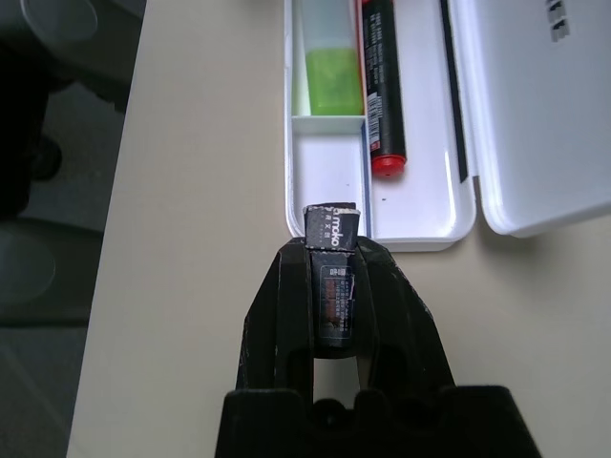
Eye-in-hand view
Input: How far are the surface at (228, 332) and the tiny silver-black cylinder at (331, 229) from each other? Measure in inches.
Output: 3.6
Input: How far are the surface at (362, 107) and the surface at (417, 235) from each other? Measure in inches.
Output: 2.6
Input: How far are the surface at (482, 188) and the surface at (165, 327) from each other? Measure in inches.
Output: 6.2
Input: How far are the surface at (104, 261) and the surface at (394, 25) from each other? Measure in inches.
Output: 7.3
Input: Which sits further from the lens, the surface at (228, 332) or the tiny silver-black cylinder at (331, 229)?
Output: surface at (228, 332)
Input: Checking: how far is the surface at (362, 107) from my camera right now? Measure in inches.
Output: 7.2
